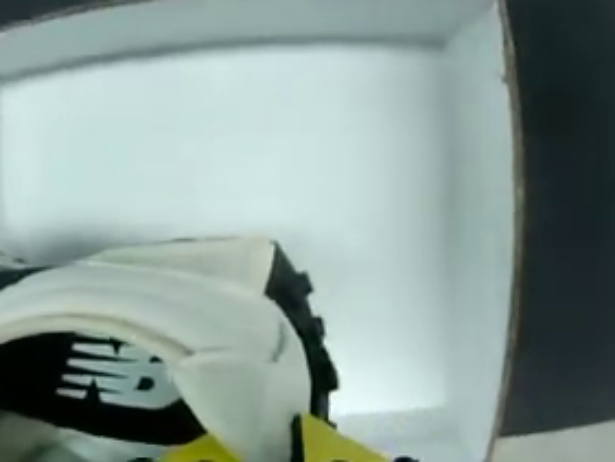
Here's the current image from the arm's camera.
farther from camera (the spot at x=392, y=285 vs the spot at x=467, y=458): the spot at x=392, y=285
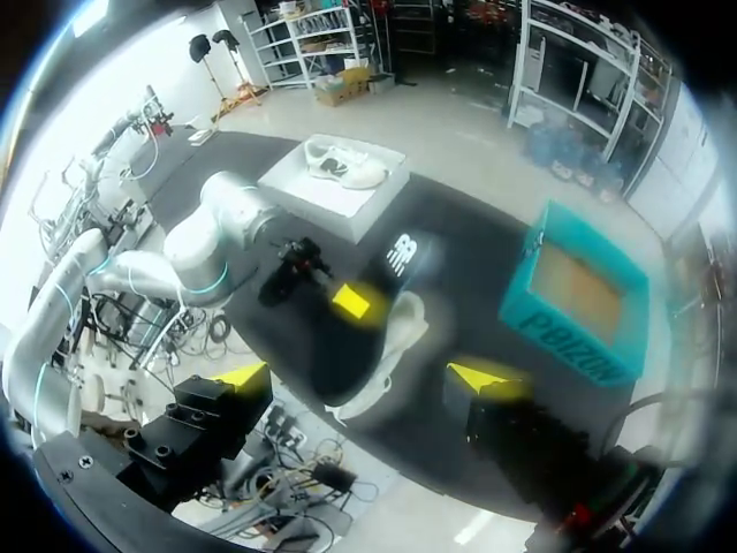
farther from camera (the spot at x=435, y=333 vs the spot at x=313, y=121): the spot at x=313, y=121
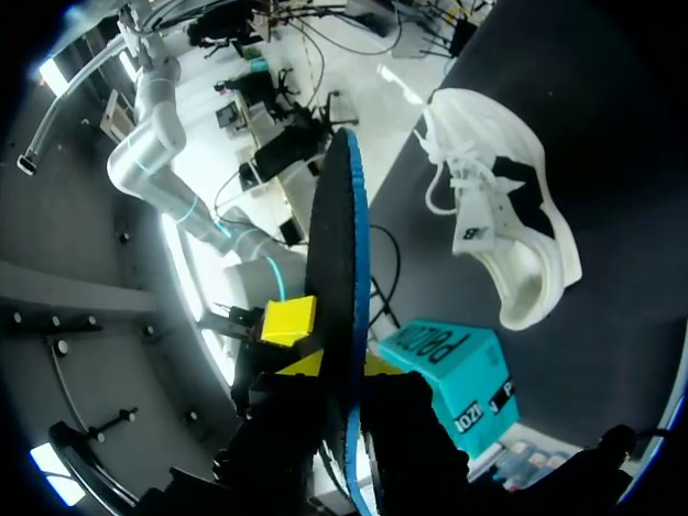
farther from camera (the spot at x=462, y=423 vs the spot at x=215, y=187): the spot at x=215, y=187
